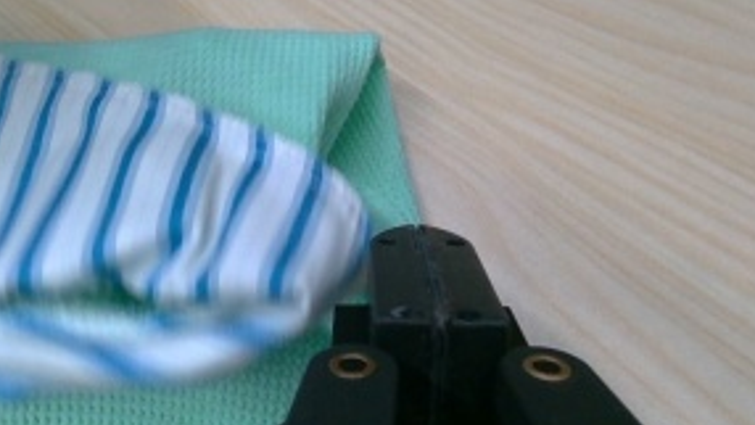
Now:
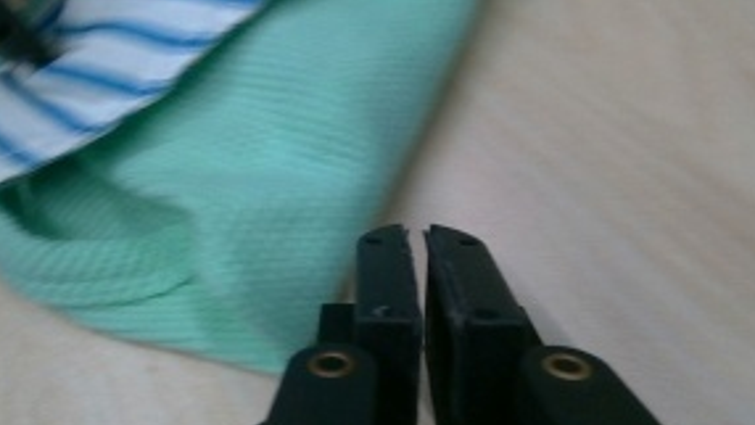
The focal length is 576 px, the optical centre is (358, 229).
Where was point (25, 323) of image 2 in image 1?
out of view
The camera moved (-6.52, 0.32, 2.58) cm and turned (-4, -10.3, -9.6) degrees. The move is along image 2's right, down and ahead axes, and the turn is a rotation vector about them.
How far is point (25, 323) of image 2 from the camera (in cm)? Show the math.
In image 1: out of view, so can't triangulate
Depth: about 13.8 cm
